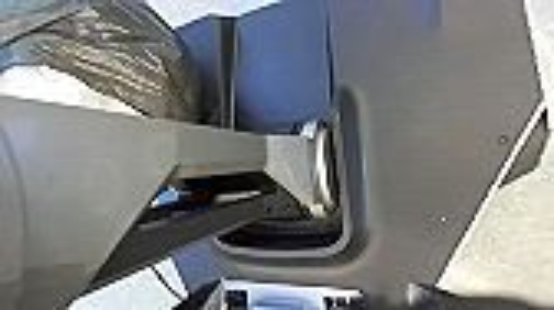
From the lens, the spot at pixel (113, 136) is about 14.4 centimeters away.
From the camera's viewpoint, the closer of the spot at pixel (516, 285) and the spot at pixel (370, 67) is the spot at pixel (370, 67).
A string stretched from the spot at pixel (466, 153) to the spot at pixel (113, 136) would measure 35.8 centimeters.
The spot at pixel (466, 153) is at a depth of 34.3 centimeters.
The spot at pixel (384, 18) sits 38.8 centimeters from the camera.
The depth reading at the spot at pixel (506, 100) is 33.1 centimeters.
